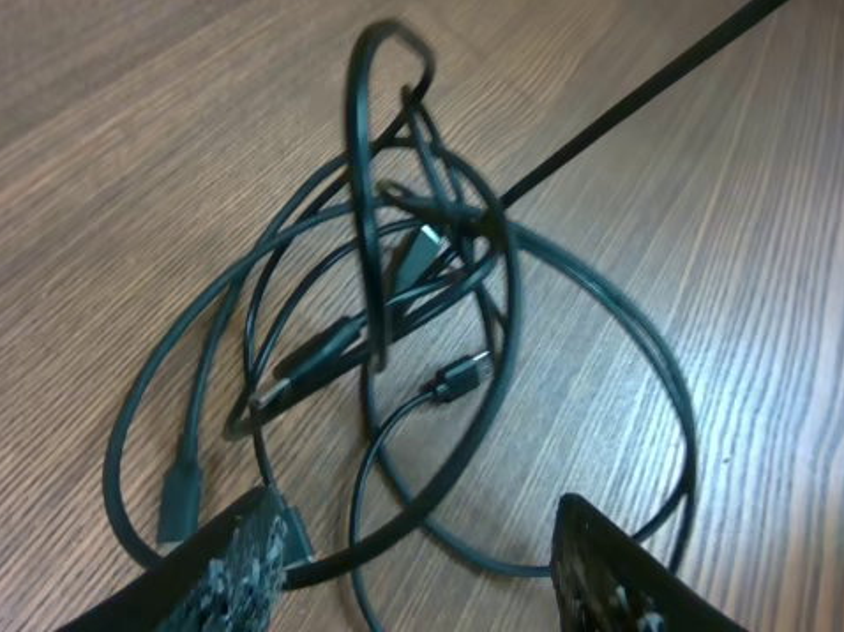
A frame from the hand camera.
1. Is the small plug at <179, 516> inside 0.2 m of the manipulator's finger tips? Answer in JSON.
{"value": true}
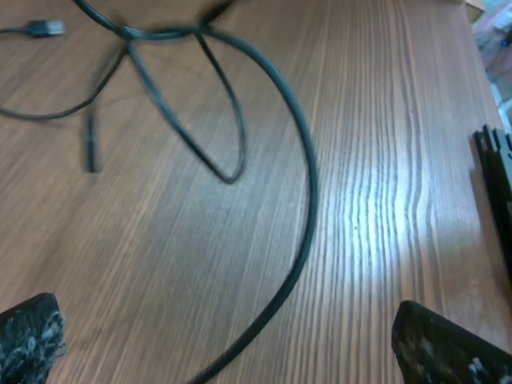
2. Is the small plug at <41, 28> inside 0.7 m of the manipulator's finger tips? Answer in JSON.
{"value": true}
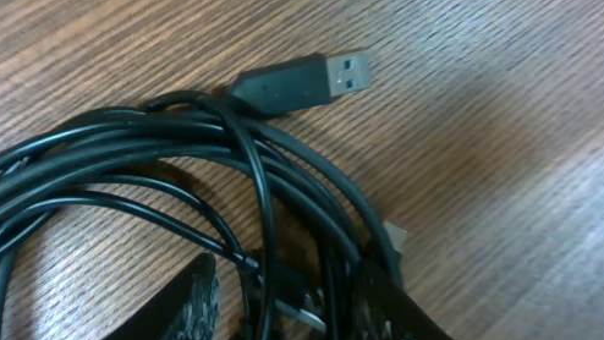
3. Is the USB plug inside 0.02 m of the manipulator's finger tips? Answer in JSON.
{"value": false}
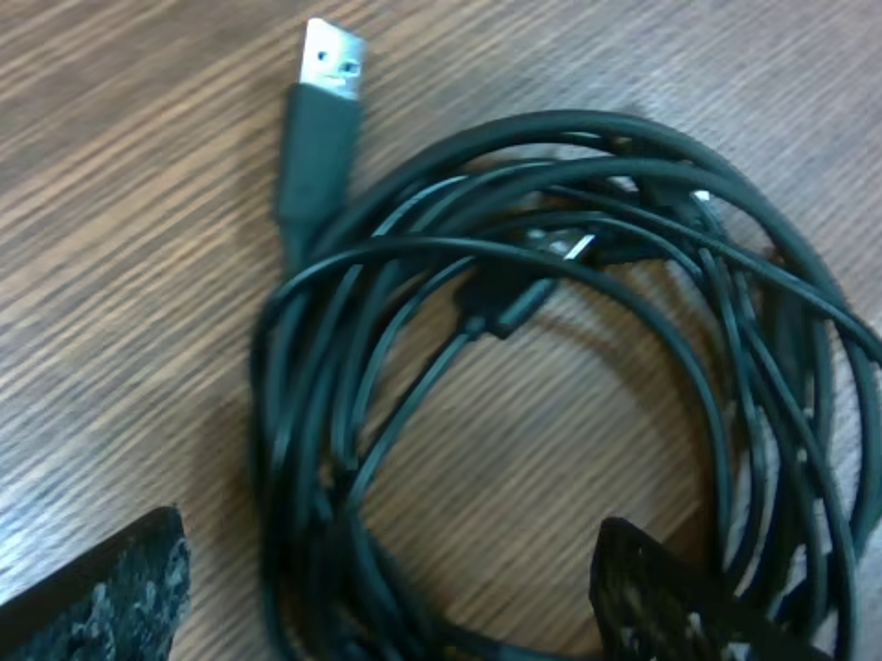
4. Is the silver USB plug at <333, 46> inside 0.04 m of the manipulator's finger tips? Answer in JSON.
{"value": false}
